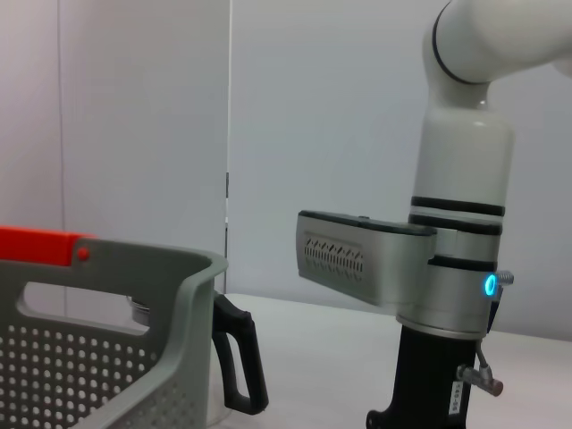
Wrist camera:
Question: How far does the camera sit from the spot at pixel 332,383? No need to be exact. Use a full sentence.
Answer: Judging by eye, the spot at pixel 332,383 is 0.61 metres from the camera.

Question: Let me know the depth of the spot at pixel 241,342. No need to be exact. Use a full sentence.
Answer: From the viewpoint of this photo, the spot at pixel 241,342 is 0.49 metres away.

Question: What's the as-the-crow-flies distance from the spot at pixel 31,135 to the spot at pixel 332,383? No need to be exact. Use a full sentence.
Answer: As the crow flies, the spot at pixel 31,135 to the spot at pixel 332,383 is 0.40 metres.

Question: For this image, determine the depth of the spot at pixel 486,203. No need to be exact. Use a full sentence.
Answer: The range from the camera to the spot at pixel 486,203 is 0.36 metres.

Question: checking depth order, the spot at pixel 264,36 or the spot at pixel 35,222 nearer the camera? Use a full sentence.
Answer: Between the spot at pixel 264,36 and the spot at pixel 35,222, the one more in the foreground is the spot at pixel 35,222.

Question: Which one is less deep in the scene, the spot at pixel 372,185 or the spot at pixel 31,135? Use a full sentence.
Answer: Depth-wise, of the spot at pixel 372,185 and the spot at pixel 31,135, the nearer is the spot at pixel 31,135.

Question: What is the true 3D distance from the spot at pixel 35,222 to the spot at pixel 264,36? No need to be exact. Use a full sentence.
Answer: The spot at pixel 35,222 and the spot at pixel 264,36 sit about 0.49 metres from each other.

